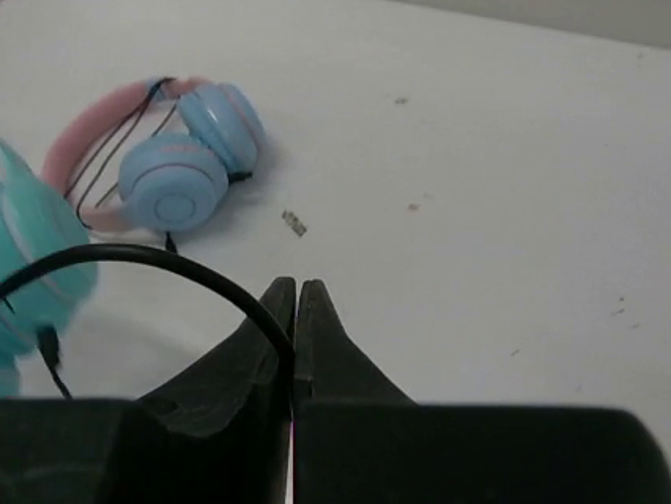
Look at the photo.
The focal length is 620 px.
Please tell me the depth of pixel (x=610, y=303) as seen from the camera. Answer in centimeters. -> The camera is separated from pixel (x=610, y=303) by 45.3 cm.
Estimate the distance from the camera to pixel (x=663, y=114). Answer in centimeters. -> From the lens, pixel (x=663, y=114) is about 54.5 cm away.
Please compare pixel (x=79, y=142) and pixel (x=479, y=493) and say which is nearer to the camera. -> Of pixel (x=79, y=142) and pixel (x=479, y=493), the shallower in depth is pixel (x=479, y=493).
So how far away from us is pixel (x=178, y=151) in this picture (centimeters)? -> In camera coordinates, pixel (x=178, y=151) has a depth of 48.7 cm.
